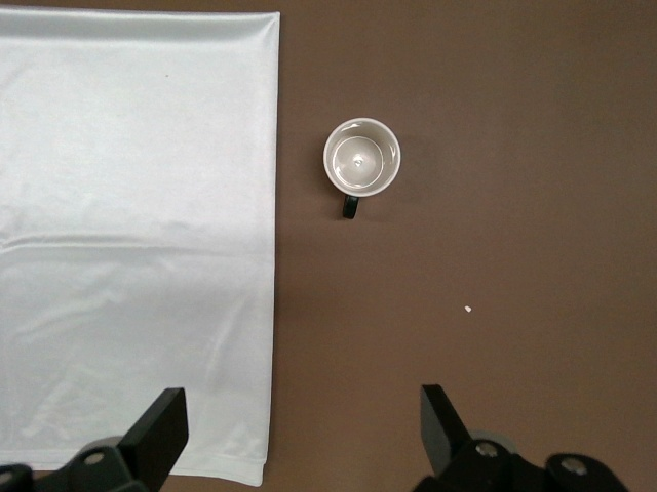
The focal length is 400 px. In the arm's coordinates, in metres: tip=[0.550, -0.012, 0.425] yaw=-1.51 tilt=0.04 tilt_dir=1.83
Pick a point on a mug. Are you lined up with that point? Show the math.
Mug: at (361, 149)
Where the gripper would land: (332, 252)
Error right in the image ≈ 0.044 m
Error up in the image ≈ 0.148 m
Image right, in the arm's axes = (cos(yaw), sin(yaw)) = (cos(-1.51), sin(-1.51)) = (0.061, -0.998)
Image up, in the arm's axes = (-sin(yaw), cos(yaw)) = (0.998, 0.061)
Move = error right × image right + error up × image up = 0.044 × (0.061, -0.998) + 0.148 × (0.998, 0.061) = (0.150, -0.035) m
Target = tip + move = (0.550, -0.012) + (0.150, -0.035) = (0.700, -0.047) m
Length of the move = √(0.150² + (-0.035)²) = 0.154 m
Lined up (within 0.02 m)? 0.154 ≥ 0.02, so no
